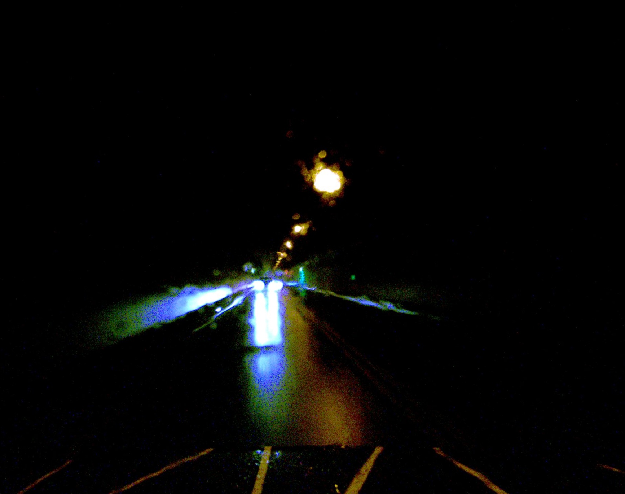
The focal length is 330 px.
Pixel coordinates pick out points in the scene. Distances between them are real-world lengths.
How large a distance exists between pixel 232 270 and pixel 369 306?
58.0 ft

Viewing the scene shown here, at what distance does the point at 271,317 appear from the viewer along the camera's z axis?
42.8 feet

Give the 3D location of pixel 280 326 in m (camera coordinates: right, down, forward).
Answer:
(-1.06, 2.64, 10.77)

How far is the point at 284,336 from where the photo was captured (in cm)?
892

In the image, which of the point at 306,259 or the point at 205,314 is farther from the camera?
the point at 306,259

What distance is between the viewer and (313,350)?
23.9 ft

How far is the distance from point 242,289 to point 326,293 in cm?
1311

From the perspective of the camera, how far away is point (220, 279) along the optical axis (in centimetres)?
2301

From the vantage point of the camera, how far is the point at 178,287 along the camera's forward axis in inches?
479

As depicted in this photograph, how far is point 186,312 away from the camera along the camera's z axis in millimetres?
12540

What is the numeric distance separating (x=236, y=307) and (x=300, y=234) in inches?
399

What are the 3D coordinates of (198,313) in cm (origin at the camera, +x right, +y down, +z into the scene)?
(-490, 286, 1357)

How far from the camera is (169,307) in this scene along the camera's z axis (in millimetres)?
10556

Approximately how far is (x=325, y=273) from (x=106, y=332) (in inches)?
1389

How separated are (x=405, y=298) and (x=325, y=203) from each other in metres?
6.19

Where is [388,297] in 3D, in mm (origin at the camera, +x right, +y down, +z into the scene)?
(4294, 2877, 19178)

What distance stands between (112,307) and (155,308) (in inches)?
106

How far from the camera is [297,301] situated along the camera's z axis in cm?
2170

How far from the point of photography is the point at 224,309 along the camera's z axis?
618 inches
